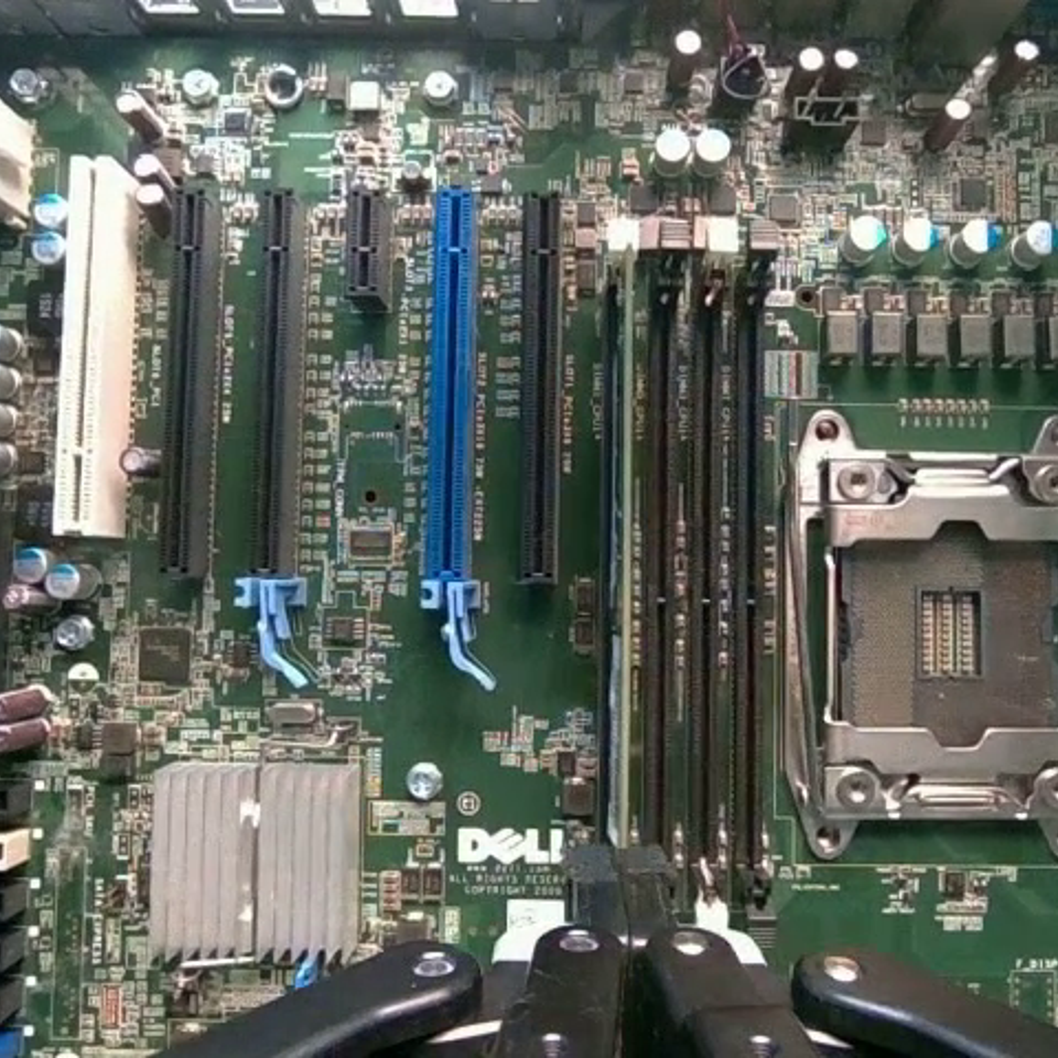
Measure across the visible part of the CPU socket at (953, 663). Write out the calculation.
Real size: about 8.4 cm
Edges: (953, 455), (953, 821)
Size in pixels = 821 - 455 = 366 px
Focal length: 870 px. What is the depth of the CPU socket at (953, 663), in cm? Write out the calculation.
Depth = focal length * real size / size in pixels = 870 * 8.4 / 366 = 20.0 cm
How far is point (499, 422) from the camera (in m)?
0.205
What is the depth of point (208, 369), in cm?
20.0
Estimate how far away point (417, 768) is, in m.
0.199
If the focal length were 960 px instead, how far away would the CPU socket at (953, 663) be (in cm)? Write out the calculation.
Depth = focal length * real size / size in pixels = 960 * 8.4 / 366 = 22.0 cm
